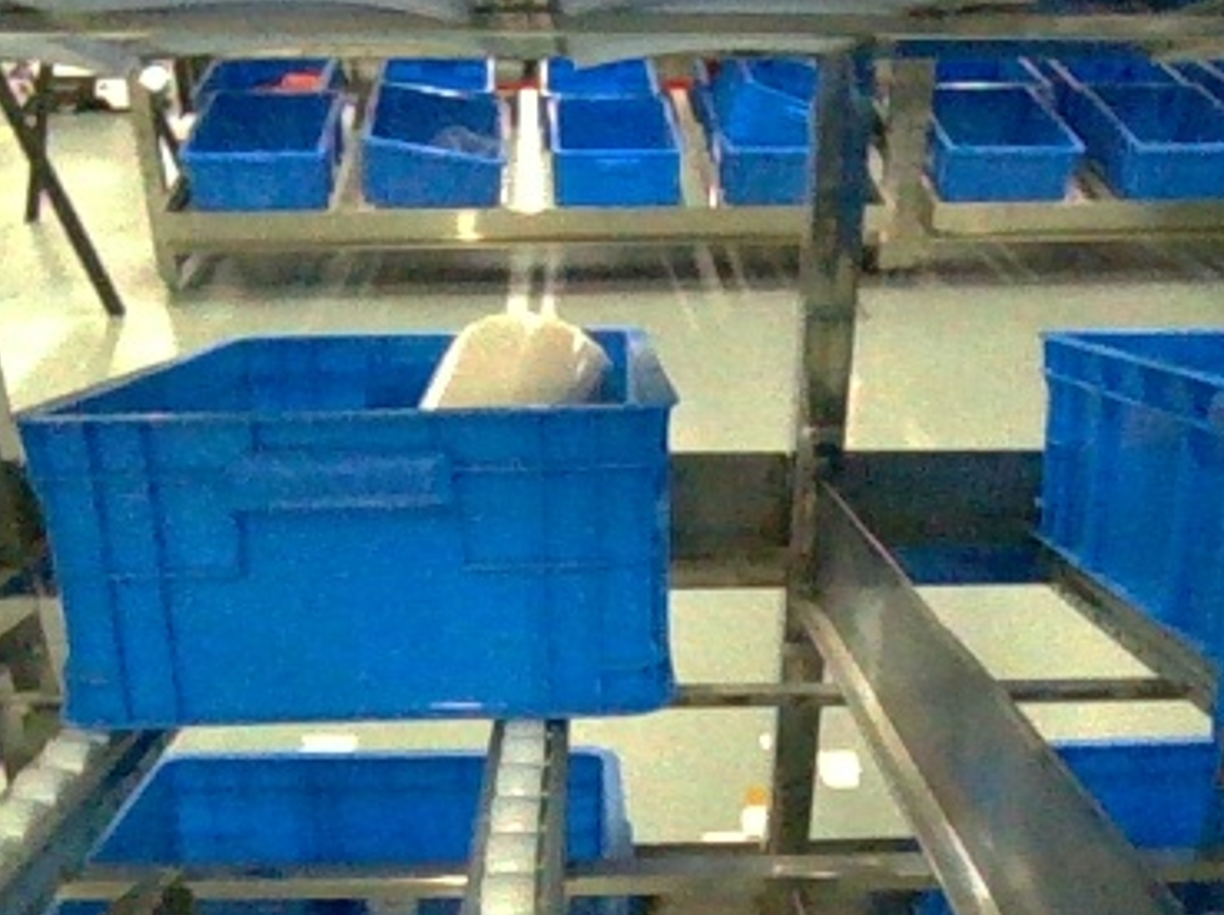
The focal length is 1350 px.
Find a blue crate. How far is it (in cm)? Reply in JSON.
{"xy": [280, 538], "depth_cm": 65.0}
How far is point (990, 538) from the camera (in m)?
1.082
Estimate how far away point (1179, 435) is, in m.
0.807
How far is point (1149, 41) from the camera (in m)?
0.825
